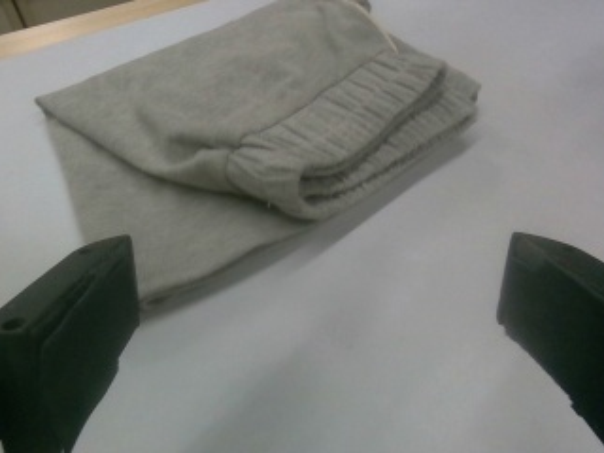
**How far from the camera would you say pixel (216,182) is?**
19.5 centimeters

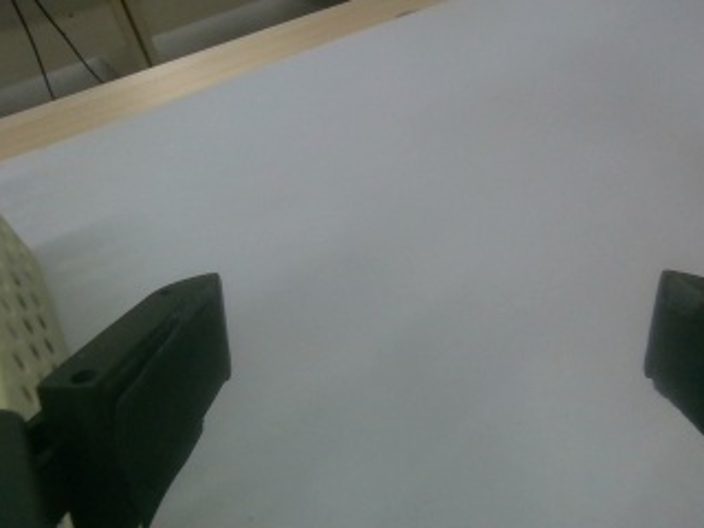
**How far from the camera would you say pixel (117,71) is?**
137.8 centimeters

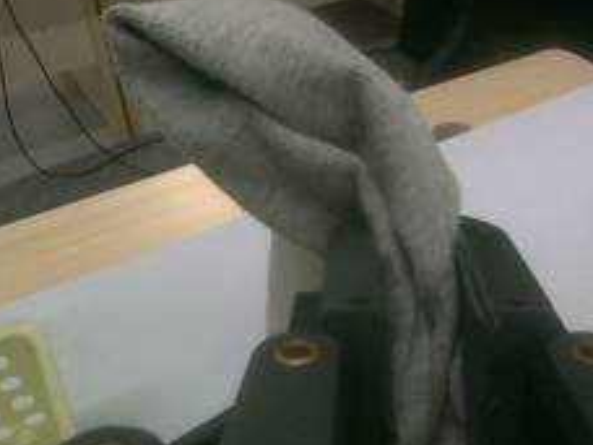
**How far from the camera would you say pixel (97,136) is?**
160.4 centimeters

